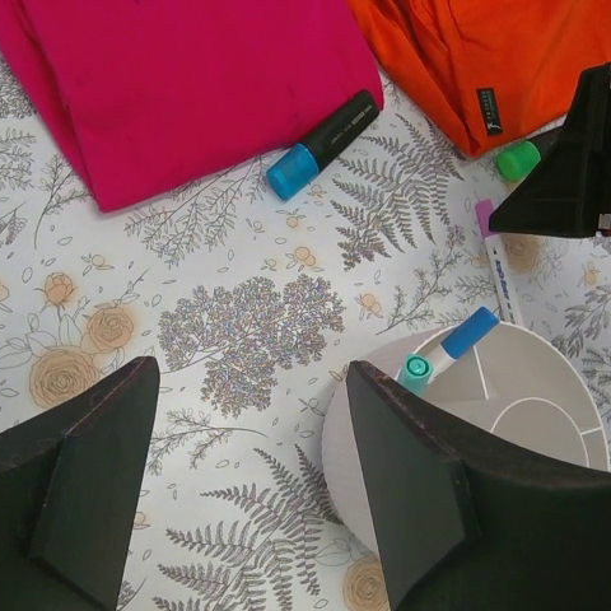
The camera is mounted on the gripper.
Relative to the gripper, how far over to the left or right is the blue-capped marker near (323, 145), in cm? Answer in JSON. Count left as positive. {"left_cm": -4.8}
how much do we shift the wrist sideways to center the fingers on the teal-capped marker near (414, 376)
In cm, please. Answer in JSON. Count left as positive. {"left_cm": -6.8}
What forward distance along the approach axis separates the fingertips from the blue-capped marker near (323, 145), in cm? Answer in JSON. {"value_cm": 23.5}
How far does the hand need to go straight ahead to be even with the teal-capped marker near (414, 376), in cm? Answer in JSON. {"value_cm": 3.1}
